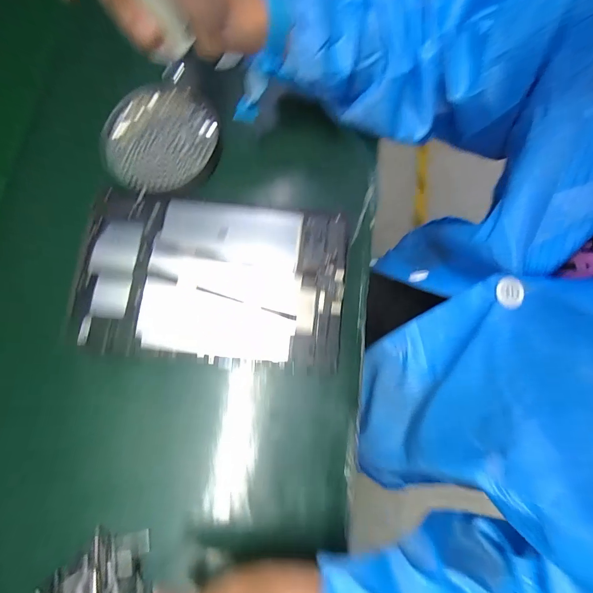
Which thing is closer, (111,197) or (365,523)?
(111,197)

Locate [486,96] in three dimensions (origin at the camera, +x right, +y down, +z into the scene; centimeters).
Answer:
(16.5, -17.4, 29.2)

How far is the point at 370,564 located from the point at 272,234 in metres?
0.284

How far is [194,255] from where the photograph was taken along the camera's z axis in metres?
0.314

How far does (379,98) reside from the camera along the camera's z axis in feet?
1.032

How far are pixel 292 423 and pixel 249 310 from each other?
115 mm

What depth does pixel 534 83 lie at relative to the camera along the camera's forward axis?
0.262m

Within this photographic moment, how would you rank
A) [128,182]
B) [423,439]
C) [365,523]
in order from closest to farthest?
[423,439], [128,182], [365,523]

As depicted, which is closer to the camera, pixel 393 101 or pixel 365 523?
pixel 393 101

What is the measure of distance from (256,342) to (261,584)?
0.592ft

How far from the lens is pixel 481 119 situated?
309mm

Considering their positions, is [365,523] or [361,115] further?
[365,523]

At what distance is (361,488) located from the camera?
51.8 centimetres

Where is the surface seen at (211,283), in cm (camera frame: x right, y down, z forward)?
(-7.9, -1.2, 31.2)

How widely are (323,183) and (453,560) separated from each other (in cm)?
41.7

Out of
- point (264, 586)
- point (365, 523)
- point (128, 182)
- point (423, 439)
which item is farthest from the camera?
point (365, 523)

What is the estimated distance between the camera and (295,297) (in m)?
0.311

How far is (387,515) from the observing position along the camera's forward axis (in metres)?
0.491

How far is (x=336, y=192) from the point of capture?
17.74 inches

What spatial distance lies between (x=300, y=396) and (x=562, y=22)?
1.138ft

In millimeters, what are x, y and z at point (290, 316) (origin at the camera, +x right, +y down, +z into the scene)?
(-6, 18, 308)

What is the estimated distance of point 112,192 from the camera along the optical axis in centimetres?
32.4

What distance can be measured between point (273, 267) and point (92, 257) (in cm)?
16.7
